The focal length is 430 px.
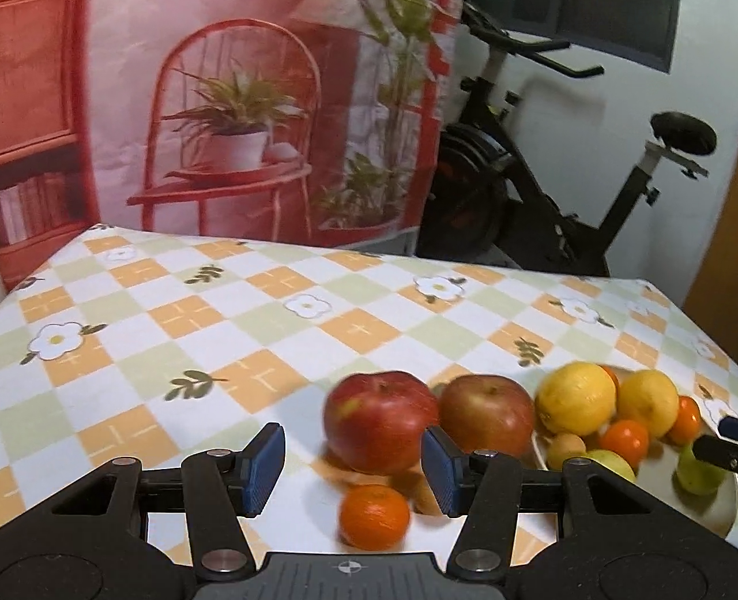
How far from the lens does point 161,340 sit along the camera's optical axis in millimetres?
332

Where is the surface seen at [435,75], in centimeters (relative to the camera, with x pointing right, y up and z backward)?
(20.7, 68.8, -118.5)

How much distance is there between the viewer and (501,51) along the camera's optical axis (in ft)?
3.862

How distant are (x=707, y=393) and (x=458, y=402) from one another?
357 millimetres

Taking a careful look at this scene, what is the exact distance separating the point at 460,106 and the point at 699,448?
139.2 cm

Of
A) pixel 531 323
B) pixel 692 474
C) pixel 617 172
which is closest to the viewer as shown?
pixel 692 474

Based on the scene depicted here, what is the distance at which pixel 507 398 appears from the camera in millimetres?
246

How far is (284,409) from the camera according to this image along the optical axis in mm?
290

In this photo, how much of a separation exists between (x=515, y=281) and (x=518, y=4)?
1.596 meters

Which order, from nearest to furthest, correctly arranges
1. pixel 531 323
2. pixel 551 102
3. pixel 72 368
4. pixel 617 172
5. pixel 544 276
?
pixel 72 368 < pixel 531 323 < pixel 544 276 < pixel 617 172 < pixel 551 102

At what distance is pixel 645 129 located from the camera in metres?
1.152

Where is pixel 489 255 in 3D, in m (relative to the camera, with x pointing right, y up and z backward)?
(0.436, 0.163, -1.515)

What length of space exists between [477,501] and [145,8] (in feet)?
2.750

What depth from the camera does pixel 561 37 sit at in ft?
4.400

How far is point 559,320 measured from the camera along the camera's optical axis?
0.457m

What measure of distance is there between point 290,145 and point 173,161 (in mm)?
293

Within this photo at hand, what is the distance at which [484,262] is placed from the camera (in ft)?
5.045

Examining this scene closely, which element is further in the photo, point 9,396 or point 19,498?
point 9,396

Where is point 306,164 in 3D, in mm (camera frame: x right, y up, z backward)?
(-150, 333, -1015)

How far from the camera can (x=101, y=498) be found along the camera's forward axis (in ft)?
0.244

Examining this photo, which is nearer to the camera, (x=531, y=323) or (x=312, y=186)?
(x=531, y=323)

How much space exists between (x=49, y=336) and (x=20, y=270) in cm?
44.9

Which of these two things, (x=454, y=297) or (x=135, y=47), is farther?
(x=135, y=47)
